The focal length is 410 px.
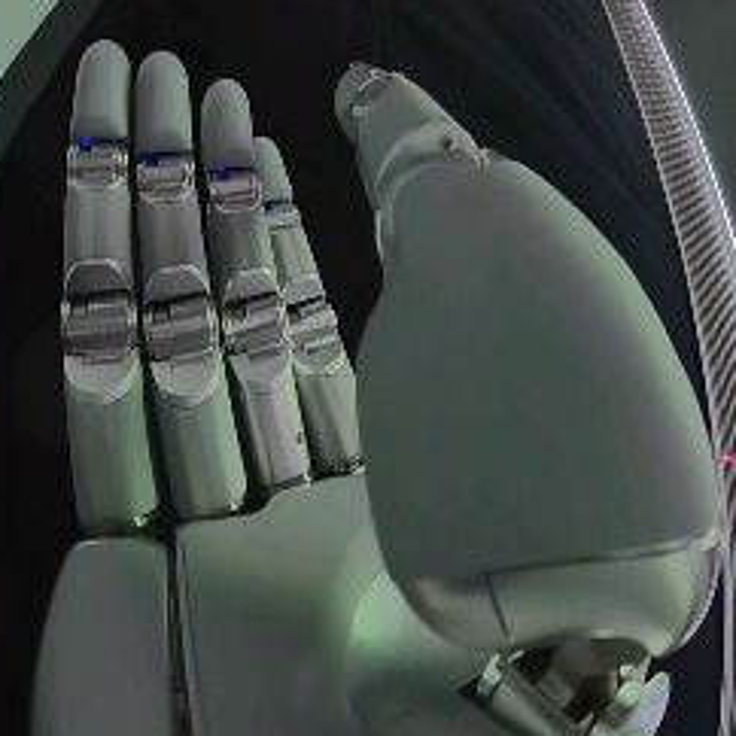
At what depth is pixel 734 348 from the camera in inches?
48.23

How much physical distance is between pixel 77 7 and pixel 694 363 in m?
1.964

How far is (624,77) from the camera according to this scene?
172.7cm

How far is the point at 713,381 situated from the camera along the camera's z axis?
1.302 m

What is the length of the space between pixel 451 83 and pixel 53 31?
0.936 metres

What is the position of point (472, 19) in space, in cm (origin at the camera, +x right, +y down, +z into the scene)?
(33.1, -85.3, 103.8)

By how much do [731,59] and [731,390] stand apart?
3.854ft

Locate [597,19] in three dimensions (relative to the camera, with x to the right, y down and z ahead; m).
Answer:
(1.369, -1.555, 1.760)

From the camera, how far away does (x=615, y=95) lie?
61.50 inches

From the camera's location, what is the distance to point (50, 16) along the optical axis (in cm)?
19.1

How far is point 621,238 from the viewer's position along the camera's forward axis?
4.022ft

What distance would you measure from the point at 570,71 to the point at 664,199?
29.04 inches

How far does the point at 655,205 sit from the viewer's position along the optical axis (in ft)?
4.871

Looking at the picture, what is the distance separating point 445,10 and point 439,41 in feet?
0.469

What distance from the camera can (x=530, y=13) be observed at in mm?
1283

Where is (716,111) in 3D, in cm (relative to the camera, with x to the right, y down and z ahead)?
(158.5, -81.6, 125.9)

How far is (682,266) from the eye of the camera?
1483mm
